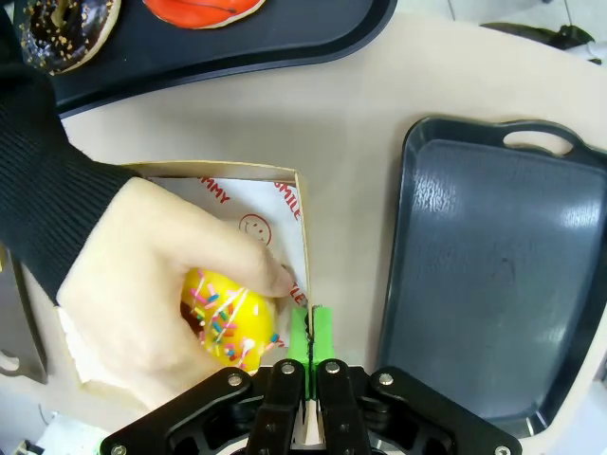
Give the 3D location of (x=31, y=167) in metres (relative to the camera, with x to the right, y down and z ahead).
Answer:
(-0.133, -0.033, 0.129)

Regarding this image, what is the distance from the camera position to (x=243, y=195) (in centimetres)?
15.5

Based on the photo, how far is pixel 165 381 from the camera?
137mm

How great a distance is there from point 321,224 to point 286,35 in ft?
0.587

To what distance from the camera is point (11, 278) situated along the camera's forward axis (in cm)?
35.6

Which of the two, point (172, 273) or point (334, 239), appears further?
point (334, 239)

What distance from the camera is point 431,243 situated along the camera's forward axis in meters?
0.315

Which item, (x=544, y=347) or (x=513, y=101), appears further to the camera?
(x=544, y=347)

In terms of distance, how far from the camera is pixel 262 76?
289 millimetres

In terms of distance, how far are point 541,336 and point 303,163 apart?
0.343 m

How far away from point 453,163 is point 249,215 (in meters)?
0.219

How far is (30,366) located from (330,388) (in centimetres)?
60.5

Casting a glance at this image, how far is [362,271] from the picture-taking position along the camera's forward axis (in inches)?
13.06

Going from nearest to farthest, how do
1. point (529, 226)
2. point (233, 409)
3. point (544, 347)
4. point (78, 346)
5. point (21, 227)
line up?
point (233, 409) → point (21, 227) → point (529, 226) → point (544, 347) → point (78, 346)

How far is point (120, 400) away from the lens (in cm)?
42.6

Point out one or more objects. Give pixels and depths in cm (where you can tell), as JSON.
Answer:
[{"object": "red-glazed donut", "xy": [201, 10]}, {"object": "dark sprinkled donut", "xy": [60, 31], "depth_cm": 24.1}, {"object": "large black tray", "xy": [493, 275], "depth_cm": 31.8}, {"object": "yellow-iced donut", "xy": [229, 325], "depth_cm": 16.3}, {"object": "paper-lined cardboard box", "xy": [248, 192], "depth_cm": 15.4}]

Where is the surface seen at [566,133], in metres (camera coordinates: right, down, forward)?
(0.245, -0.096, 0.244)

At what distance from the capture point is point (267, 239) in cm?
15.8
